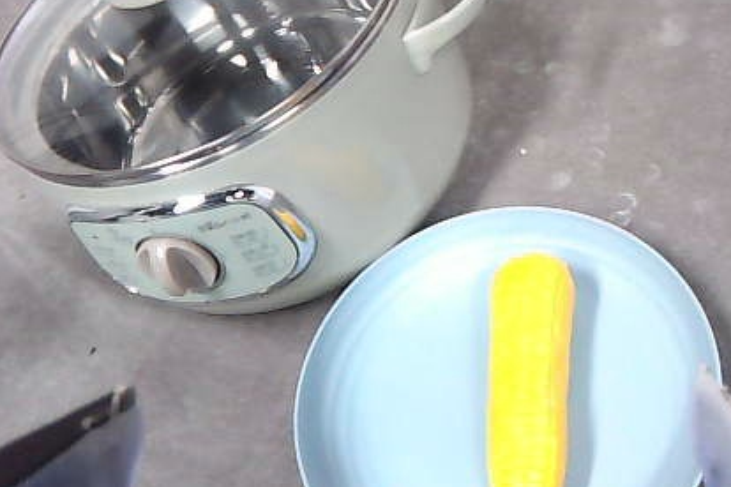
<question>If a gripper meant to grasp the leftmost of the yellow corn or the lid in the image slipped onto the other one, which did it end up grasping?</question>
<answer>The yellow corn.</answer>
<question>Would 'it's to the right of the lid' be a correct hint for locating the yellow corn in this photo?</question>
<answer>Yes.</answer>
